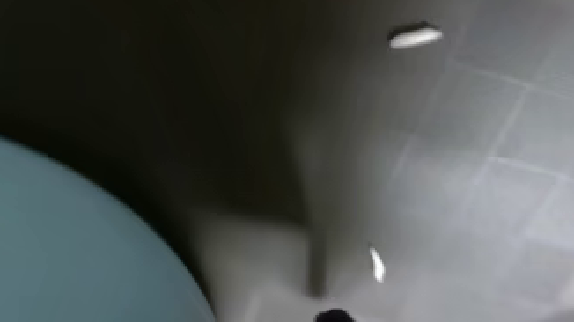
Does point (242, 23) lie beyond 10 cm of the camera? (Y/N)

N

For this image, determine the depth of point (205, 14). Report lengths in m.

Depth: 0.076 m.

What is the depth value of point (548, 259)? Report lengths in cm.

Somewhere near 9.9 cm.

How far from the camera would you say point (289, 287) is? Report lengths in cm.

Looks like 10.3 cm.

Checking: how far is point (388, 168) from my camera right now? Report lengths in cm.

Roughly 8.9 cm from the viewpoint.

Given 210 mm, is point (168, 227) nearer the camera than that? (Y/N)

Y

